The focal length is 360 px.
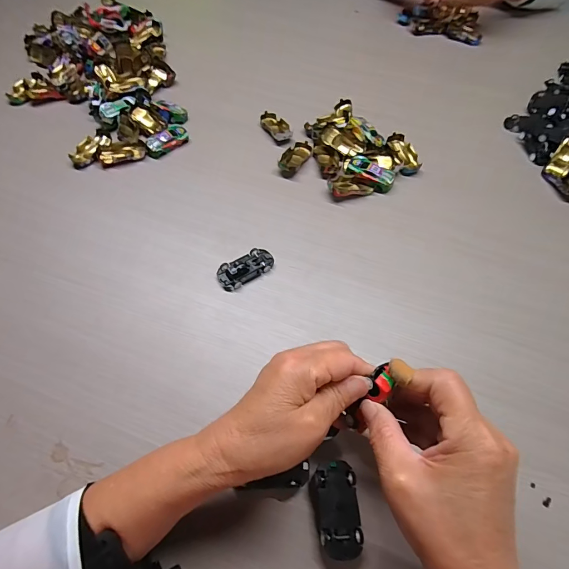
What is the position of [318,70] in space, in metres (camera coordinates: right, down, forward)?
(0.059, -0.388, 0.685)

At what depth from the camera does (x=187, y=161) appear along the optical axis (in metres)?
0.506

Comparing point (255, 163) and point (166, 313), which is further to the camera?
point (255, 163)

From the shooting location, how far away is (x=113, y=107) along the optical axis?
0.528 metres

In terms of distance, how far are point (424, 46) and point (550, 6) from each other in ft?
1.004

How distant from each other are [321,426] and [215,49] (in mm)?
723

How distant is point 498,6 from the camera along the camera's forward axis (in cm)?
79.9

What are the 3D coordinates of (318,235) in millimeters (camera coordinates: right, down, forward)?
(40, -57, 437)

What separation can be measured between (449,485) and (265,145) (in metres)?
0.469

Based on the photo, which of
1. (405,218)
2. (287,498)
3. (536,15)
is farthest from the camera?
(536,15)

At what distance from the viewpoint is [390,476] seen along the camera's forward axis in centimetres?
20.8

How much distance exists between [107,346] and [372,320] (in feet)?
0.887

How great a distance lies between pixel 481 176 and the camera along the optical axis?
0.526 meters

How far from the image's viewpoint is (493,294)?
0.419 m

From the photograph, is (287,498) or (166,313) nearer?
(287,498)

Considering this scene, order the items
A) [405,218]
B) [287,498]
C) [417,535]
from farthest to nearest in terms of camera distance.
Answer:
[405,218]
[287,498]
[417,535]

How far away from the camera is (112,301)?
0.371 meters

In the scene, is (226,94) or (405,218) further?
(226,94)

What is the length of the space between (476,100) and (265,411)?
646 millimetres

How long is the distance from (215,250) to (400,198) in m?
0.250

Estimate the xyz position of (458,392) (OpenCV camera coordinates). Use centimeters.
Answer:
(10.0, 6.4, 21.2)

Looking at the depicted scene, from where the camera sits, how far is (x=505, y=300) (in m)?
0.416

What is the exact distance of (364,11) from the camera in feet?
2.602
